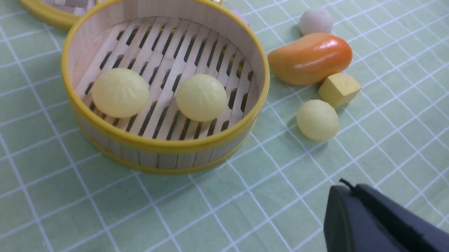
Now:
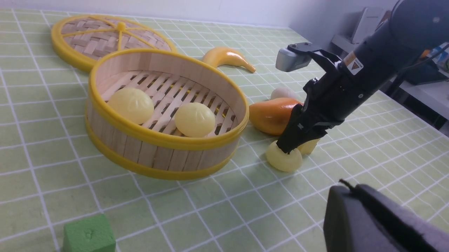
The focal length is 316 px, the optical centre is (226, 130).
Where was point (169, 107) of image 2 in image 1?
[170, 76]
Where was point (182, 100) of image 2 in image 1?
[185, 60]
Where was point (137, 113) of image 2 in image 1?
[127, 106]
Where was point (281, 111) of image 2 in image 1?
[311, 57]
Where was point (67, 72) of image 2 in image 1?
[45, 35]
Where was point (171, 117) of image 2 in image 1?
[173, 92]
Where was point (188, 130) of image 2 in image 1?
[194, 115]
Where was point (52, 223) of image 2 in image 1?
out of view
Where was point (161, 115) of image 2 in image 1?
[161, 91]
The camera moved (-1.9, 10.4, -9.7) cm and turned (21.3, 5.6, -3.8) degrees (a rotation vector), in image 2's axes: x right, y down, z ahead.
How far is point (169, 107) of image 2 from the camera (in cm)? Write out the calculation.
In image 1: (170, 76)
Lens distortion: small
Without the rotation = (170, 76) rotated by (-21.3, -5.6, 3.8) degrees = (137, 190)
Parallax in y = 190 - 107 = 83 px
Pixels from centre = 190 - 130 = 60 px
Depth = (focal length * move down - pixels from centre * move ahead) / parallax = (316 * 10.4 - 60 * (-9.7)) / 83 = (3286.4 - (-582)) / 83 = 3868.4 / 83 = 46.6 cm
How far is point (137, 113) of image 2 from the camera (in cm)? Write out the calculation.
In image 1: (127, 106)
Lens distortion: small
Without the rotation = (127, 106) rotated by (-21.3, -5.6, 3.8) degrees = (85, 219)
Parallax in y = 219 - 113 = 106 px
Pixels from centre = 219 - 130 = 89 px
Depth = (focal length * move down - pixels from centre * move ahead) / parallax = (316 * 10.4 - 89 * (-9.7)) / 106 = (3286.4 - (-863.3)) / 106 = 4149.7 / 106 = 39.1 cm
